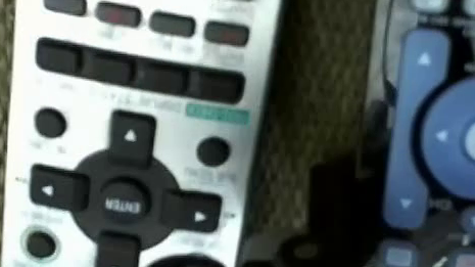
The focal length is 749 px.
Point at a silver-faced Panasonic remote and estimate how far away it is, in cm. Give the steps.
Location: (144, 43)
Edges: (9, 106), (261, 122)
Size in the image = √((261 - 9)² + (122 - 106)²) = 253 px
Actual size ≈ 5.1 cm
Distance from the camera = focal length · actual size / size in the image = 749 · 5.1 / 253 = 15.1 cm
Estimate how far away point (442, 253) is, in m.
0.149
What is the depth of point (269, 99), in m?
0.155
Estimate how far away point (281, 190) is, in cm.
17.2
